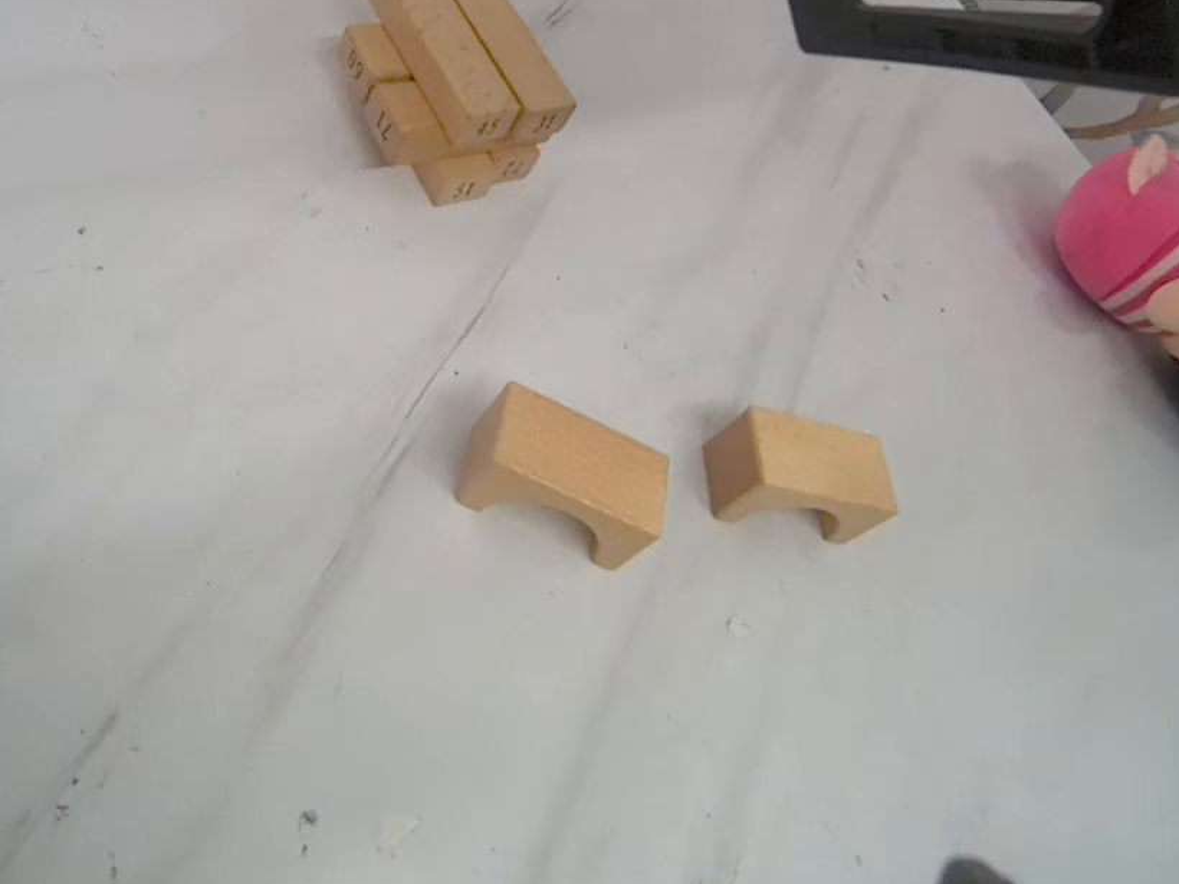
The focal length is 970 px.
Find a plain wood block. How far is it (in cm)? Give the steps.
Pixel: (542, 457)
Edge pixels: (472, 435), (663, 522)
Apparent span = sqrt((663 - 472)^2 + (522 - 435)^2) = 210 px
Real span ≈ 6.5 cm
Distance from the camera = focal length * real span / apparent span = 970 * 6.5 / 210 = 30.0 cm
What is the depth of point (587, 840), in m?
0.28
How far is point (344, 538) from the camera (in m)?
0.29
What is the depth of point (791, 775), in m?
0.31
